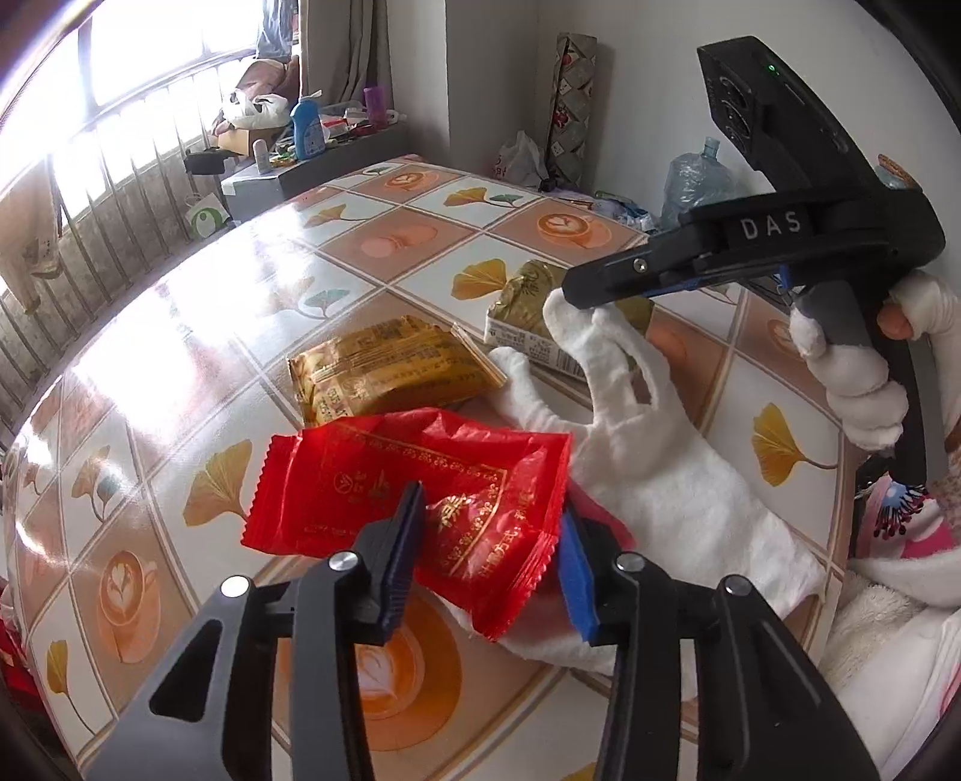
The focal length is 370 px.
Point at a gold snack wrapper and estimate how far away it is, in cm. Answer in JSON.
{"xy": [390, 366], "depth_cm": 14.9}
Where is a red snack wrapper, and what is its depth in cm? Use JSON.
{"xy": [441, 459], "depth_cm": 11.2}
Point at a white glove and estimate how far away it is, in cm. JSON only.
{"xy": [655, 481], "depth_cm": 13.1}
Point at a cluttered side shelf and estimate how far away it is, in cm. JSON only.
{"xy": [291, 177], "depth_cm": 71.6}
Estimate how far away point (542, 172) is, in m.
1.27
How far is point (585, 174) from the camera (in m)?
1.38
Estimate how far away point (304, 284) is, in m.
0.23
